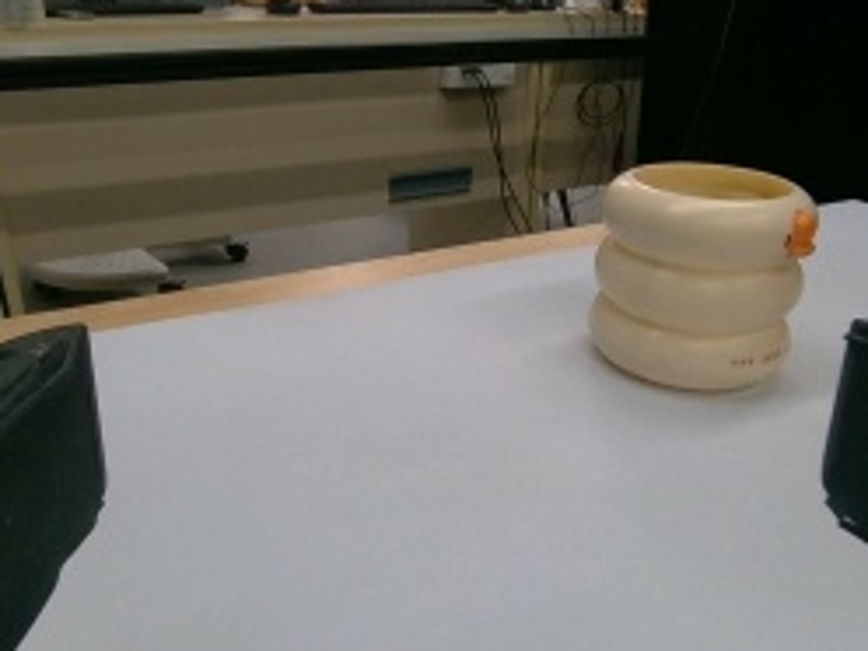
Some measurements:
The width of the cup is 10 cm.
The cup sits 36 cm from the camera.
